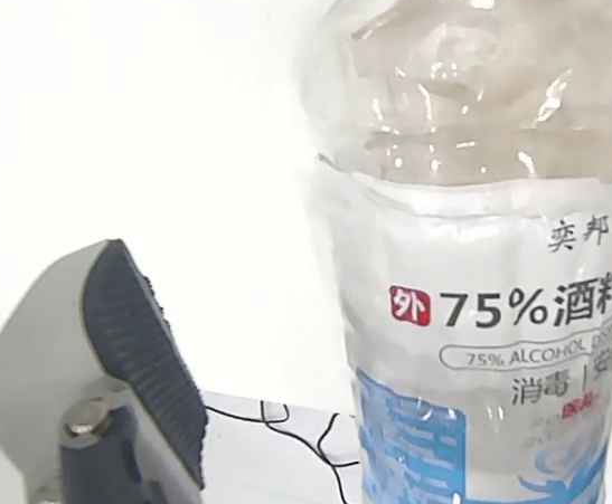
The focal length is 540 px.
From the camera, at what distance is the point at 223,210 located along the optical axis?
18.4cm

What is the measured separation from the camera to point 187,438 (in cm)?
10.9

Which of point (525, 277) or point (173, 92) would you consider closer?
point (525, 277)

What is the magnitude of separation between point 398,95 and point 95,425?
6.9 cm

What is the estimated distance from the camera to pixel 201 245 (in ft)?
0.647

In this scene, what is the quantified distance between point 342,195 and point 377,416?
0.049 metres

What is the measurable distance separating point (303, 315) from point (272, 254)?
26 mm

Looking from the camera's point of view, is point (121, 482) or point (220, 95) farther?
point (220, 95)

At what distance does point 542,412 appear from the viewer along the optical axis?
0.092 metres

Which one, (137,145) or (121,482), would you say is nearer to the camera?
(121,482)

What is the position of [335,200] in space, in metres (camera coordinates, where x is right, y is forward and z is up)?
(0.005, 0.093, 0.009)

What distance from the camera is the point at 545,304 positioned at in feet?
0.272

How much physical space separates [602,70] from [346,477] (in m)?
1.314

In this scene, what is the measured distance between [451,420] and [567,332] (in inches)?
1.09

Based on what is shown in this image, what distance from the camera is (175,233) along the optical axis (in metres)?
0.200

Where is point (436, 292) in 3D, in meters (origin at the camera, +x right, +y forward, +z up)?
(0.021, 0.085, -0.007)

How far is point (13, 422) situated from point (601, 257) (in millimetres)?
101

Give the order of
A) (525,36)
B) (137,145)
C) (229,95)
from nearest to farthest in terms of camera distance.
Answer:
1. (525,36)
2. (229,95)
3. (137,145)

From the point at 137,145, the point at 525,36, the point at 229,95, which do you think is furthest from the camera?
the point at 137,145

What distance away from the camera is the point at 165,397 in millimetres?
109

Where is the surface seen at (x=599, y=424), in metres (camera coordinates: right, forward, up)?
(0.060, 0.101, -0.036)

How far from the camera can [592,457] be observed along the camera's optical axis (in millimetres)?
105

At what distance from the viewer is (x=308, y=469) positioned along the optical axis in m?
1.316
